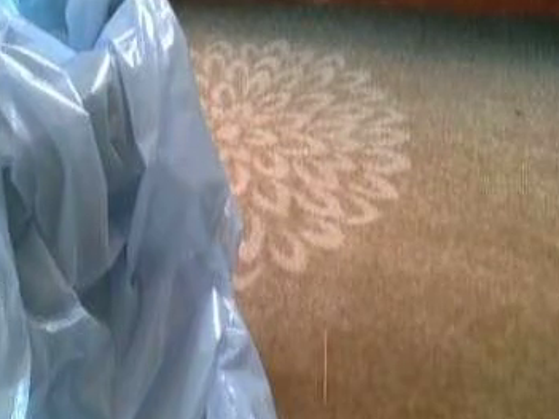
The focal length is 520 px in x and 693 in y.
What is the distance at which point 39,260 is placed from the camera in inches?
6.55

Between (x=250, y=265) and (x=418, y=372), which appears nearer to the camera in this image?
(x=418, y=372)

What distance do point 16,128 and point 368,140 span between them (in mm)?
537

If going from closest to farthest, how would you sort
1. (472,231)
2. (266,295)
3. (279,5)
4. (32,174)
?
1. (32,174)
2. (266,295)
3. (472,231)
4. (279,5)

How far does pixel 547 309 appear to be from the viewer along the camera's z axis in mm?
477

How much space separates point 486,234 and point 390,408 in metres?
0.201

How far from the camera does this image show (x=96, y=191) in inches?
6.99

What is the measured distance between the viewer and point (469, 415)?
408 millimetres

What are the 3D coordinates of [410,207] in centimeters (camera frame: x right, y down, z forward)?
(13.4, 0.0, 57.4)

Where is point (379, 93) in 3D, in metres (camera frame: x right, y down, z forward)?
(0.130, -0.115, 0.736)

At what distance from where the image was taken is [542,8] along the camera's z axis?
2.202 feet

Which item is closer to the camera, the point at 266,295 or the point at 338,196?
the point at 266,295

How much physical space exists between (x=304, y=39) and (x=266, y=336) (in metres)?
0.490

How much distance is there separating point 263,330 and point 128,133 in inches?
11.61

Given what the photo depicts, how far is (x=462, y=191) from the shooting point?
0.591m

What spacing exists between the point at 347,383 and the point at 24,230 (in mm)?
316

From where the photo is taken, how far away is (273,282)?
1.649 feet

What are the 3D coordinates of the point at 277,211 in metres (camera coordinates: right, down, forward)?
(-0.004, 0.002, 0.575)

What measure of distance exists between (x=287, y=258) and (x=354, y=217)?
0.087 meters

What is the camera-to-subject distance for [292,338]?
0.456 metres

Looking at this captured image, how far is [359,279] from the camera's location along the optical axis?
50.4 centimetres

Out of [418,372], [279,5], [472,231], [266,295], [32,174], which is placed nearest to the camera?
[32,174]
